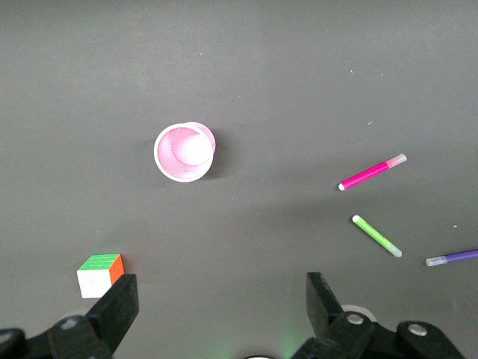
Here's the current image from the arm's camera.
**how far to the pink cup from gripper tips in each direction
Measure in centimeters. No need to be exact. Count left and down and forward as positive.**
(+9, -9, +38)

